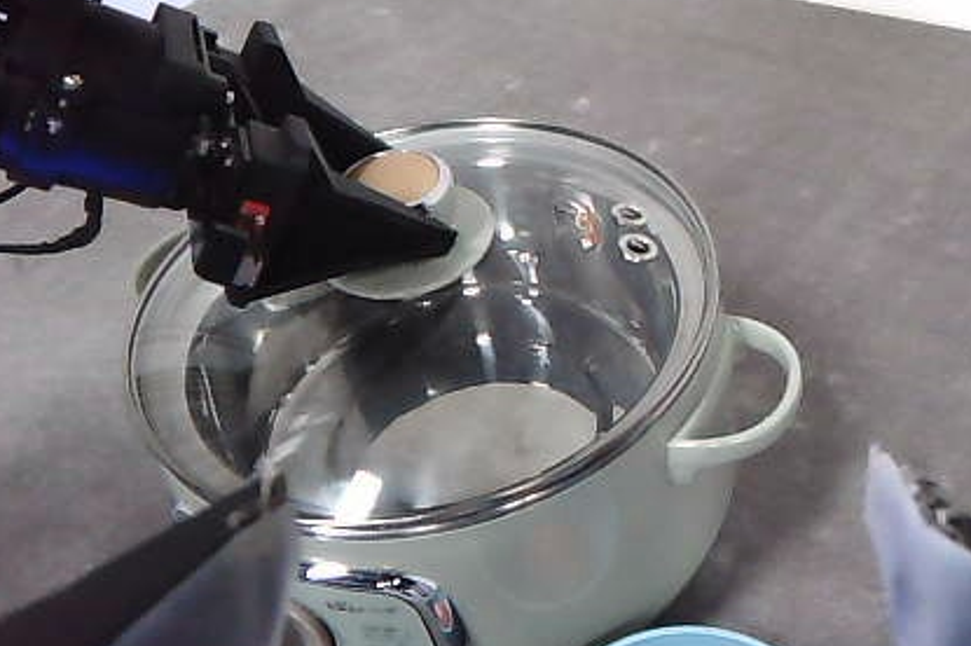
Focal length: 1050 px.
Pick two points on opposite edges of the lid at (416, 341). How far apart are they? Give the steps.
Real size ≈ 23.0 cm
Opposite edges: (176, 471), (685, 197)
Size in the image = √((685 - 176)² + (471 - 197)²) = 578 px
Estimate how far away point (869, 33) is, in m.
0.814
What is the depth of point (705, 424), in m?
0.395
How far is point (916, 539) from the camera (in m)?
0.118
